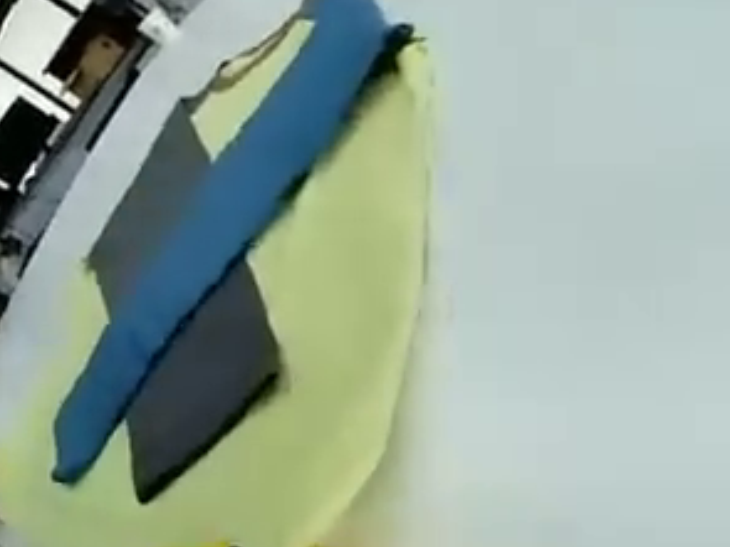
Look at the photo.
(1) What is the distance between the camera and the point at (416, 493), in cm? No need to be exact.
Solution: 12
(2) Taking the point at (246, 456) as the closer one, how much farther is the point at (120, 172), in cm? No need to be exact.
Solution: 44
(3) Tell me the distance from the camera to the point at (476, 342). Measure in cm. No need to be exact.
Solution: 14
